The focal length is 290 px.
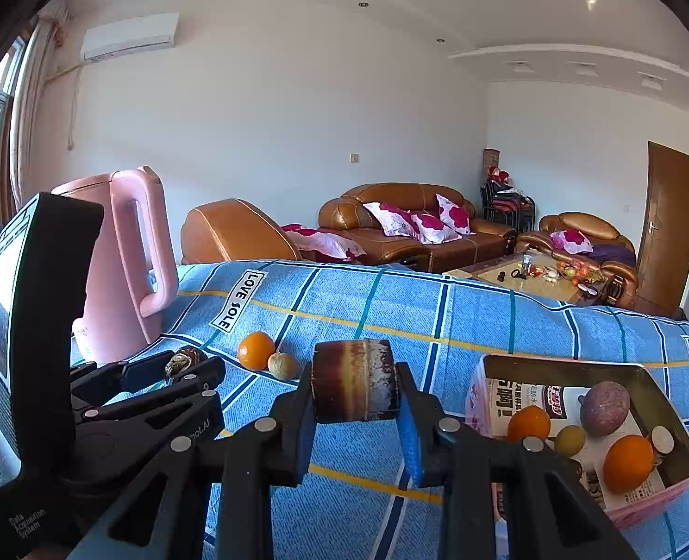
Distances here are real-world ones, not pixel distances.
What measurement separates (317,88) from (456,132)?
2134 millimetres

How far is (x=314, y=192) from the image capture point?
2.52 m

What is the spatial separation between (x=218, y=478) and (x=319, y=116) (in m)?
2.73

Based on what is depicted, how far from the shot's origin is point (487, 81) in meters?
3.39

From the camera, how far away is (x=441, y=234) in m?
2.41

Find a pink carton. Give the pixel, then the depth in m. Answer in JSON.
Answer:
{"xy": [564, 363], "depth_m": 0.190}

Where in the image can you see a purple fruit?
(604, 407)

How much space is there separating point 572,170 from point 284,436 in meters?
4.48

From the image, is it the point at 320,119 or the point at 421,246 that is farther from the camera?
the point at 320,119

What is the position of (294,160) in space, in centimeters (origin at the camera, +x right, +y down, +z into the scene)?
(-43.7, -104.5, 231.0)

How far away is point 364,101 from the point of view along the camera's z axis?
2.49m

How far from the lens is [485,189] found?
3.55m

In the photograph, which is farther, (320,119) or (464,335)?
(320,119)

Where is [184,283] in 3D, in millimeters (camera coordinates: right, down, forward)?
(-255, 2, 404)

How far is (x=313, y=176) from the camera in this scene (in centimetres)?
245.5

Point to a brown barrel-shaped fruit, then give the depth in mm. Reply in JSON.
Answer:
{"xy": [354, 377], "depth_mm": 100}

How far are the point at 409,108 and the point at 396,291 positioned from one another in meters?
3.27

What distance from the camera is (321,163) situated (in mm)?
2457

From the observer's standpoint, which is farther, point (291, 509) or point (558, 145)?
point (558, 145)

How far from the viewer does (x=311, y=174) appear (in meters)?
2.44
